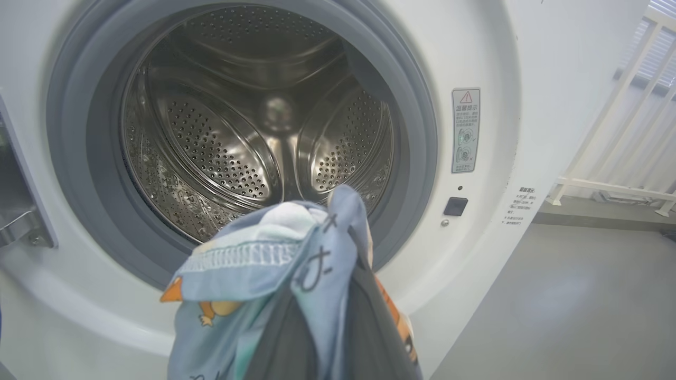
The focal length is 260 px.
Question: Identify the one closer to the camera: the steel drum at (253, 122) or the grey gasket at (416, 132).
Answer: The grey gasket

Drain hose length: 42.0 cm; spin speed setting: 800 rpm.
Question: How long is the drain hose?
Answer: 42.0 cm

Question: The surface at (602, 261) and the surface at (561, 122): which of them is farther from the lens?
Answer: The surface at (602, 261)

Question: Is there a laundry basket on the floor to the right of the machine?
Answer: No, the visible floor there has no laundry basket on it.

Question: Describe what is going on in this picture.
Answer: A gripper is holding a piece of printed fabric in front of an open front-loading washing machine. The metal drum inside looks empty, and a label is stuck beside the opening. To the right are a plain grey floor and a white railing.

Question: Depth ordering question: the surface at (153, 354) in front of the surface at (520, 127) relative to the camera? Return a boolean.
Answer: False

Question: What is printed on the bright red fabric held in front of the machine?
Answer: The fabric is mostly light blue, not red; it has orange cartoon-like shapes and dark lettering.

